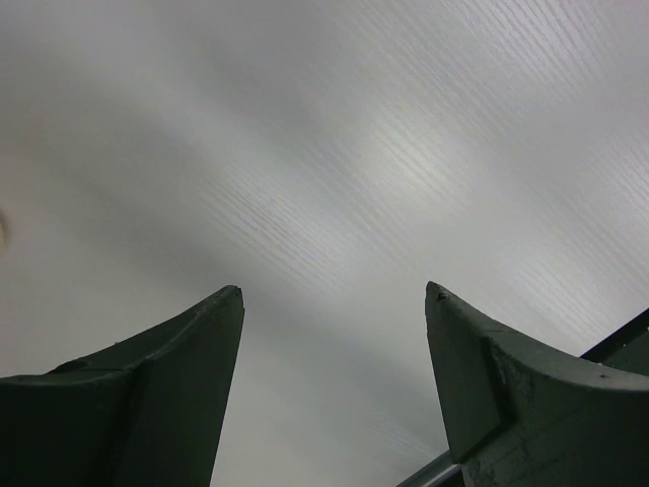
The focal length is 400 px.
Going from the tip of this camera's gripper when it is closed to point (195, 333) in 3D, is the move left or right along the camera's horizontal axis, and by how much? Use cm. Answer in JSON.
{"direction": "left", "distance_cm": 3.5}

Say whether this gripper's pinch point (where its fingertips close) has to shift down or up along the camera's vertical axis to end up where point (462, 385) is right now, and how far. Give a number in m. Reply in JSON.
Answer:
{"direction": "down", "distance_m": 0.018}

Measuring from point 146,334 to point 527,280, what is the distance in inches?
9.66

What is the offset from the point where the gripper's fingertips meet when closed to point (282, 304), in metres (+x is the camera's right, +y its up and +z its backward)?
(-0.032, -0.021, -0.115)

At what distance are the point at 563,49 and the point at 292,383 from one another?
0.883ft

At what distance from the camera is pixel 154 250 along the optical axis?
0.793ft

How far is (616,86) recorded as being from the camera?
21.3cm

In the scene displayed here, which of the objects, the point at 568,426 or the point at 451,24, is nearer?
the point at 568,426

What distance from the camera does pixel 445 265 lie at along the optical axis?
0.842ft

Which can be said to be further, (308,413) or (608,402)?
(308,413)

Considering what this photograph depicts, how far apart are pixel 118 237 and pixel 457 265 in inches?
8.36

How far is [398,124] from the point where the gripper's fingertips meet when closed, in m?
0.114

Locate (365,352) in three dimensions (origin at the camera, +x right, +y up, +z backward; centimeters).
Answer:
(2.6, -7.8, -28.6)

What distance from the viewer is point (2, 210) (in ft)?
0.740

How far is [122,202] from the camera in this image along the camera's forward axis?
0.746ft

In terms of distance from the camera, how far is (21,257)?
23.9 centimetres

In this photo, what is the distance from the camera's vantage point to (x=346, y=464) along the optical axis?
33.9 centimetres

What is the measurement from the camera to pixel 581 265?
0.262m

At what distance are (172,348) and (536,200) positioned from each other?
0.227m

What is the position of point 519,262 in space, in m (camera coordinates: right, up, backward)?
(0.125, -0.012, -0.258)

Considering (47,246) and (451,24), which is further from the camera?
(47,246)

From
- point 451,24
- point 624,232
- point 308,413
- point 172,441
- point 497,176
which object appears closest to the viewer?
point 172,441

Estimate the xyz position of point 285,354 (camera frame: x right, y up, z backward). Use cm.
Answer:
(-3.2, -7.9, -28.2)

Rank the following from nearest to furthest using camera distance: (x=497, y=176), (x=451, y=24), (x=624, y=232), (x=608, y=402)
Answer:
(x=608, y=402) → (x=451, y=24) → (x=497, y=176) → (x=624, y=232)

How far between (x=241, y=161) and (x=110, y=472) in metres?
0.176

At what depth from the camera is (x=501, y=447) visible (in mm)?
80

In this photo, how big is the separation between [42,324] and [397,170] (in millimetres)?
252
